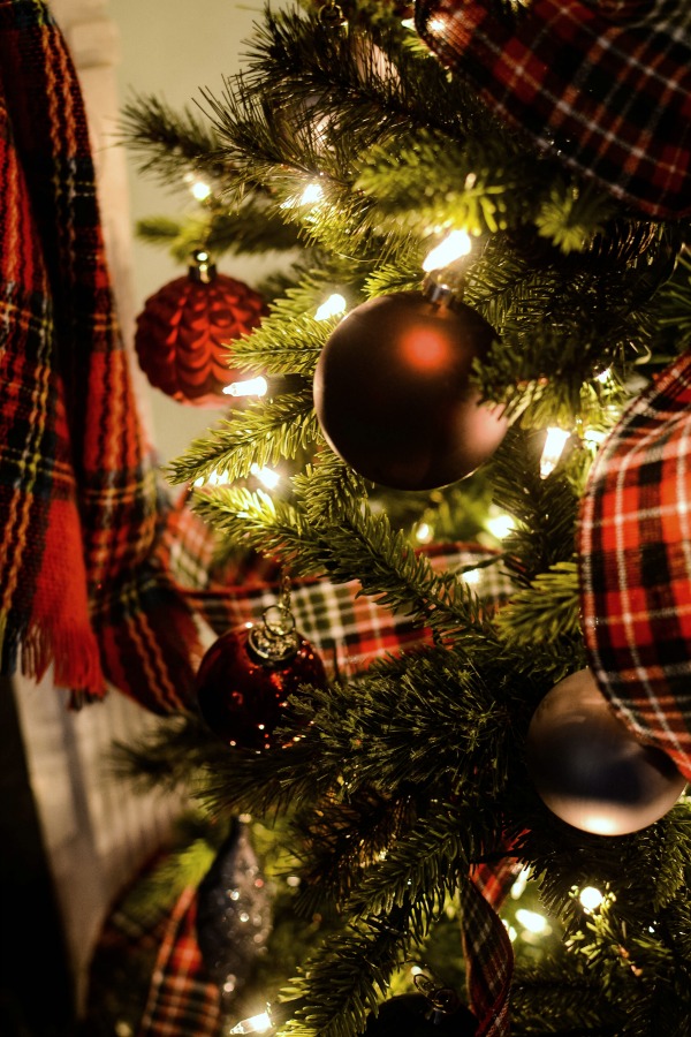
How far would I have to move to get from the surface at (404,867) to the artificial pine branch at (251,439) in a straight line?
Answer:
17.1 centimeters.
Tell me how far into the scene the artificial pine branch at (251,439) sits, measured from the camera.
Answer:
37.4 centimeters.
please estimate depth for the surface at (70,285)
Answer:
45.3 centimeters.
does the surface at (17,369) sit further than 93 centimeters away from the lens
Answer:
Nope.
